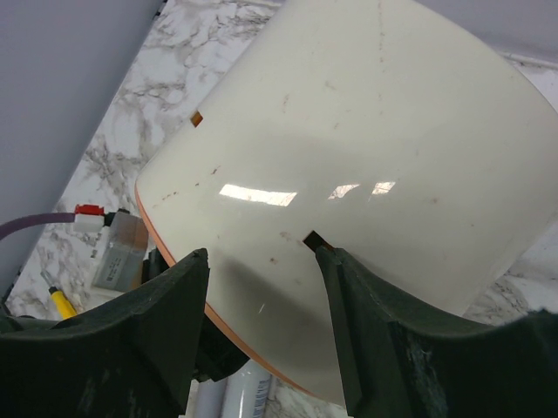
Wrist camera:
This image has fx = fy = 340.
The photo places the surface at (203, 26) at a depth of 23.1 inches.
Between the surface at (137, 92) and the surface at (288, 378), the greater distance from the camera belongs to the surface at (137, 92).
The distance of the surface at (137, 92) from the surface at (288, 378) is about 24.4 inches.
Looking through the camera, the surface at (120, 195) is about 23.1 inches away.
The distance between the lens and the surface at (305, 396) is 14.8 inches.
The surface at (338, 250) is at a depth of 5.4 inches.
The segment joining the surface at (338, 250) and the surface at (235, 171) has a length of 2.5 inches.
